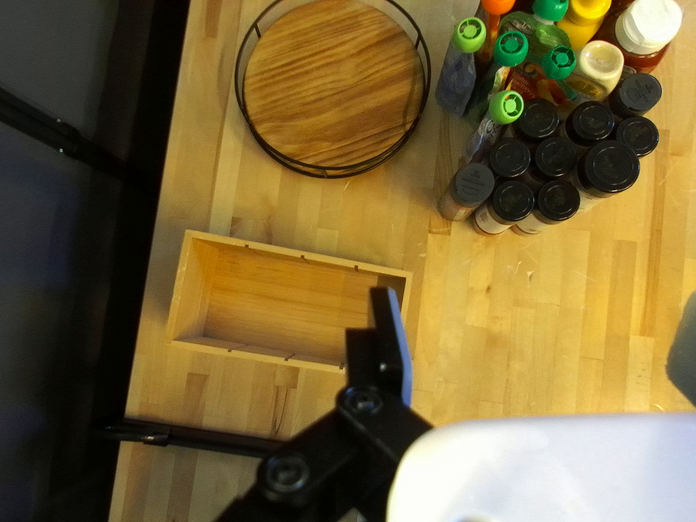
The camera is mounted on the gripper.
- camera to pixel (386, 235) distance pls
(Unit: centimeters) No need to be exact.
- Roughly 65 centimeters from the viewpoint.
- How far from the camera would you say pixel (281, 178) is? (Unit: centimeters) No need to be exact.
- Looks like 66 centimeters.
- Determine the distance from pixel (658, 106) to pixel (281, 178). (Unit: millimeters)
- The distance is about 483 millimeters.
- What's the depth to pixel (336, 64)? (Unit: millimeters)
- Close to 647 millimeters.
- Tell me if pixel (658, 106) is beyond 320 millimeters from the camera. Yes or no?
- yes
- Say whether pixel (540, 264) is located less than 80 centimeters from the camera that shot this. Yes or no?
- yes
